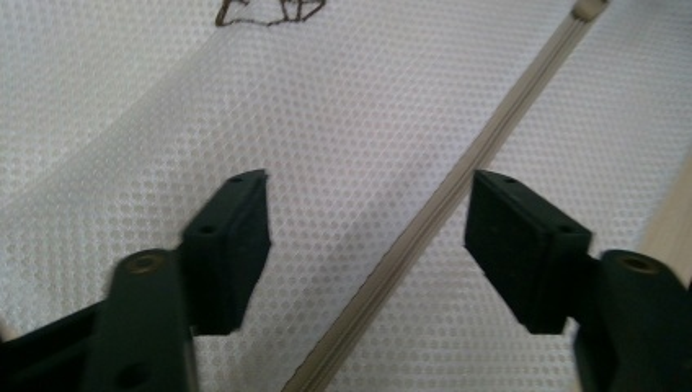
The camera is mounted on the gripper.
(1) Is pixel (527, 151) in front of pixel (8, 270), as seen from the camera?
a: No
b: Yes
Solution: a
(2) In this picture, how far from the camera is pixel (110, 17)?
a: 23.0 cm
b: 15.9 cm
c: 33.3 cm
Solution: b
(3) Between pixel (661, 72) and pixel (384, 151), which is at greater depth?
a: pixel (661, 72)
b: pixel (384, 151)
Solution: a
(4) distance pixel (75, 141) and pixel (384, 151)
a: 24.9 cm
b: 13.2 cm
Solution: b
